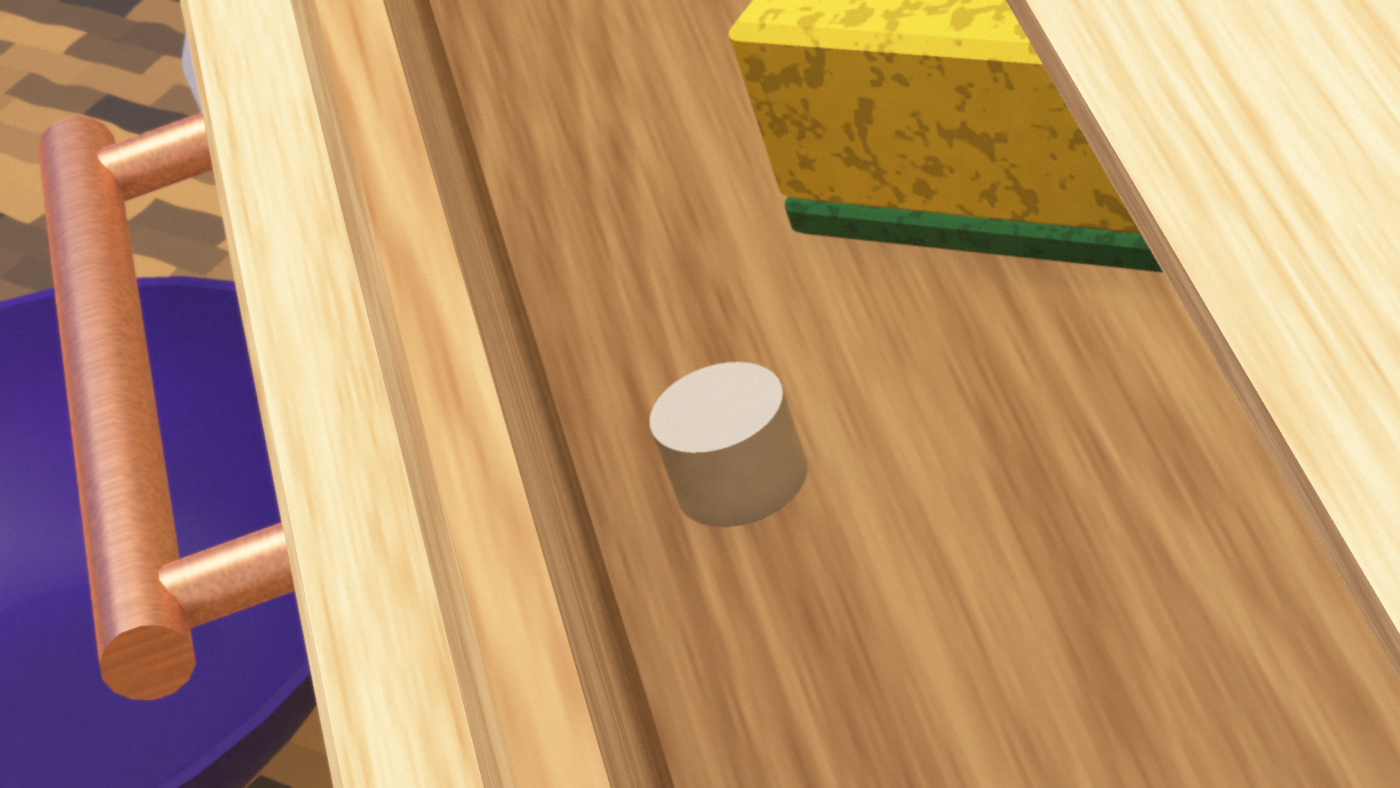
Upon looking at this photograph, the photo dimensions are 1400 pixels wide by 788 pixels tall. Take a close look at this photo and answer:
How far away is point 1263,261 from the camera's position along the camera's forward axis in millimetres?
301

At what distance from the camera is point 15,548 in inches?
30.92

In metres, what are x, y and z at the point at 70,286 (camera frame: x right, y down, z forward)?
(-0.082, -0.014, 0.474)

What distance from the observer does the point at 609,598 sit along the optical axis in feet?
1.564

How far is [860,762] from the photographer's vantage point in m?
0.461

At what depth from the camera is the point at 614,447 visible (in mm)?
525

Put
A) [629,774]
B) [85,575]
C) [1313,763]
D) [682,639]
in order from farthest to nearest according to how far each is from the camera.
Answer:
1. [85,575]
2. [682,639]
3. [1313,763]
4. [629,774]

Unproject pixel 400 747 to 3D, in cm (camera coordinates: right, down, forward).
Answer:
(-2.4, 2.9, 29.8)

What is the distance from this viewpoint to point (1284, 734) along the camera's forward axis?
0.445 m

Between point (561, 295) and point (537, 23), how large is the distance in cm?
8.1

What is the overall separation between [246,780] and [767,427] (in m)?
0.215

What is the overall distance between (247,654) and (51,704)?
4.2 cm

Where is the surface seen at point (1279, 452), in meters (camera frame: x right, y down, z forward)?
(0.046, 0.005, 0.288)

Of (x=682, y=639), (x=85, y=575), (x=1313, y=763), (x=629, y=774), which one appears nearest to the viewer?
(x=629, y=774)

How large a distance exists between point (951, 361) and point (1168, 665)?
0.246 feet

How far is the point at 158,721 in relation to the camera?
0.732m

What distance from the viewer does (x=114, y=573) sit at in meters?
0.423

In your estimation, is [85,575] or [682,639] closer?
[682,639]

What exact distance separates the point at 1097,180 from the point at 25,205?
455mm

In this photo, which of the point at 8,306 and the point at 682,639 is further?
the point at 8,306

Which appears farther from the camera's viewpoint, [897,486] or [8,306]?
[8,306]

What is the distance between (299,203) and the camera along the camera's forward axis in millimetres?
367

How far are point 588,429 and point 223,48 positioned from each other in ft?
0.480
